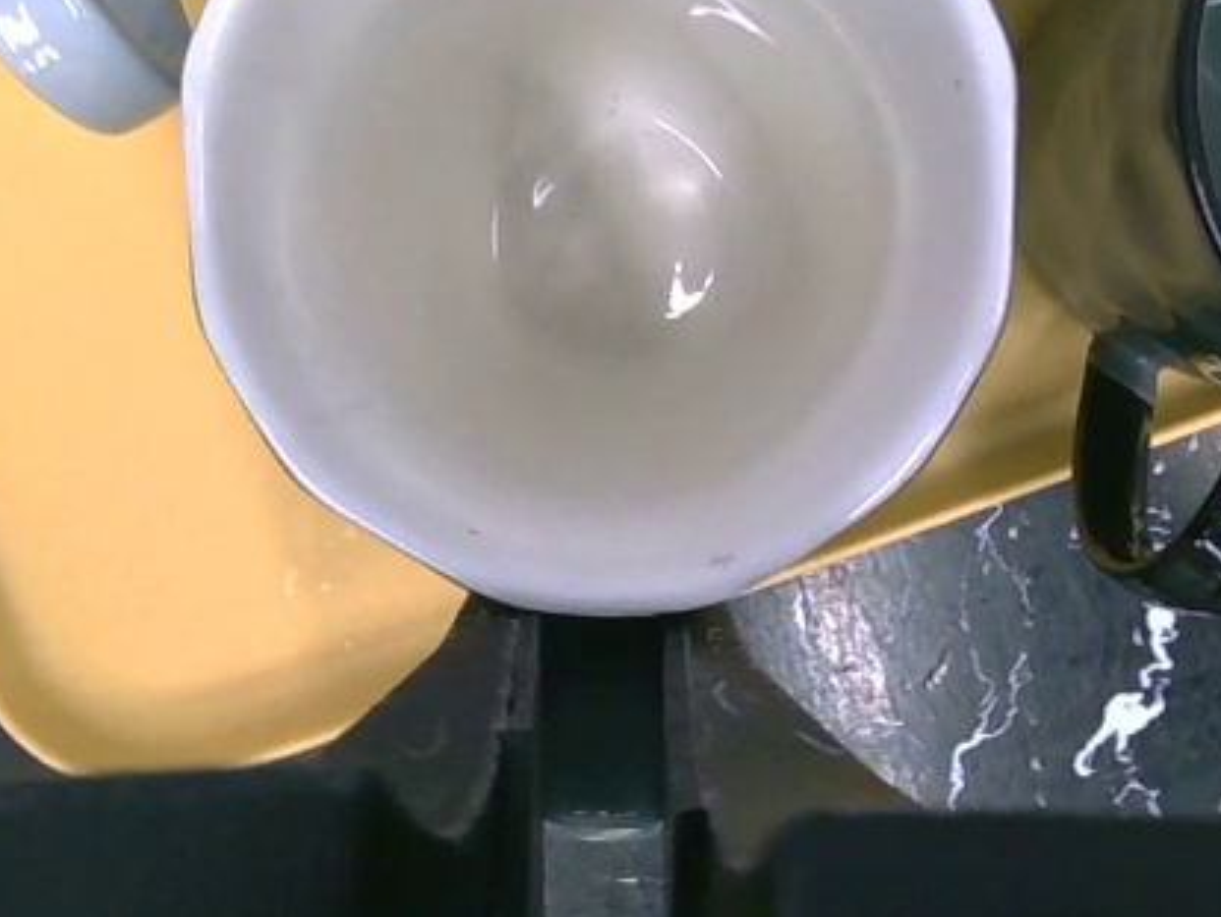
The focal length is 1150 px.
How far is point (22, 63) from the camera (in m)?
0.136
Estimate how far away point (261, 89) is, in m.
0.108
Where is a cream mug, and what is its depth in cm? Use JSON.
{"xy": [600, 125], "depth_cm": 12.4}
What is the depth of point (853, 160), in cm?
11.8
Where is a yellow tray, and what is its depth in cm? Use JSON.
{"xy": [160, 608], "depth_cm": 23.1}
